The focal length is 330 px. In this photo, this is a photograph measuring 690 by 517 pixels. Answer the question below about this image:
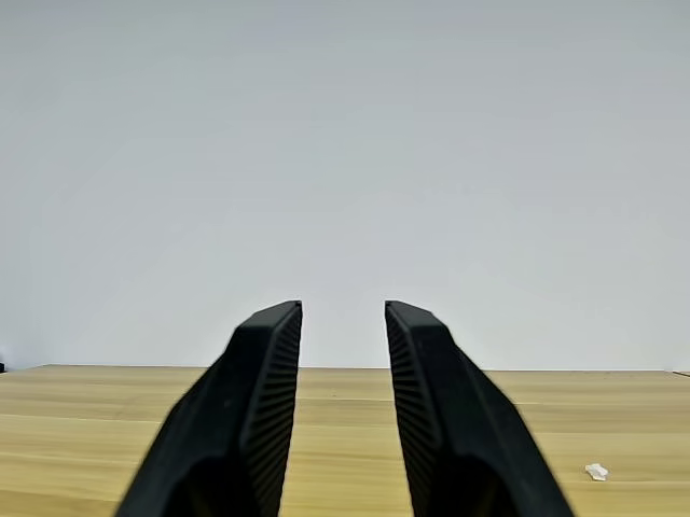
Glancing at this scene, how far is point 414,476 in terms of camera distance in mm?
68

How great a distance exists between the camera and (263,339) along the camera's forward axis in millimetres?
69

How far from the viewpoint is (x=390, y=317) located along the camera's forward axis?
0.287ft

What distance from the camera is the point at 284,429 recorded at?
0.239 ft

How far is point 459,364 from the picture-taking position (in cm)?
6.4

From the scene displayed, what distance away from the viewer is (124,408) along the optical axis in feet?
1.623

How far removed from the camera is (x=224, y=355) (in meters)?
0.066

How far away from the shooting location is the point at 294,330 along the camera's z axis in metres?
0.085

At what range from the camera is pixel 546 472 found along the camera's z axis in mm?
51
